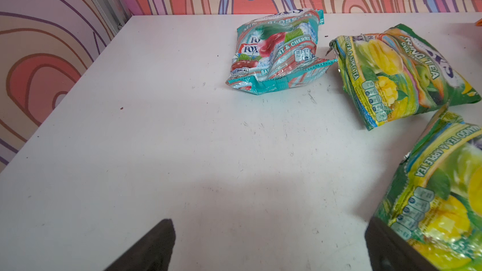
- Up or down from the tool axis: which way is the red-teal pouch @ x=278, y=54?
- Move the gripper up.
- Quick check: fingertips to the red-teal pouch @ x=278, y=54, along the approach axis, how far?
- That'd be 16.7 centimeters.
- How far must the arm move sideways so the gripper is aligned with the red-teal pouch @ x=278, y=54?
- Something like 1.6 centimeters to the right.
